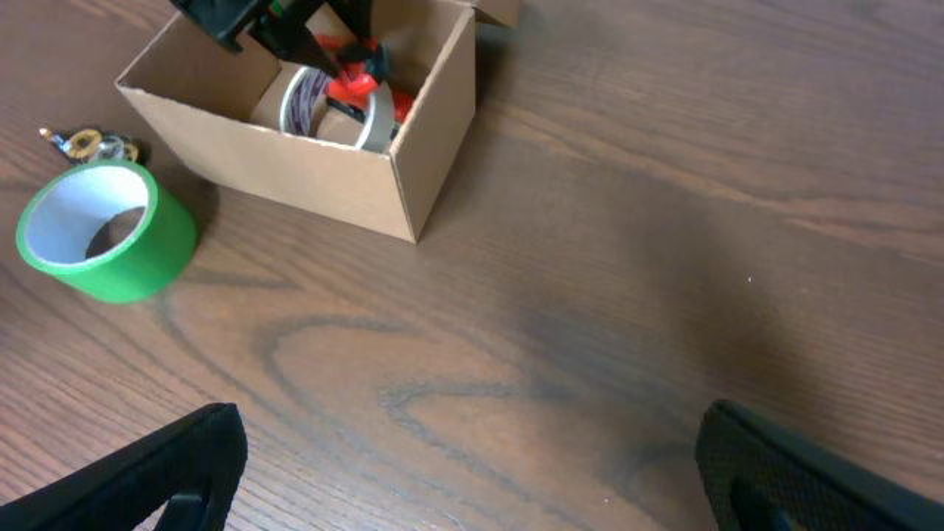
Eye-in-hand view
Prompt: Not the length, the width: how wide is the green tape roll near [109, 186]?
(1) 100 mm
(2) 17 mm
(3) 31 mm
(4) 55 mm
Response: (1) 100 mm

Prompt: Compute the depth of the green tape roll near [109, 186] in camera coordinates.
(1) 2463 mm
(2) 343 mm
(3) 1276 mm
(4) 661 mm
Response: (2) 343 mm

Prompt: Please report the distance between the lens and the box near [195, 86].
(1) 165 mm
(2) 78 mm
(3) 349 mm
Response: (3) 349 mm

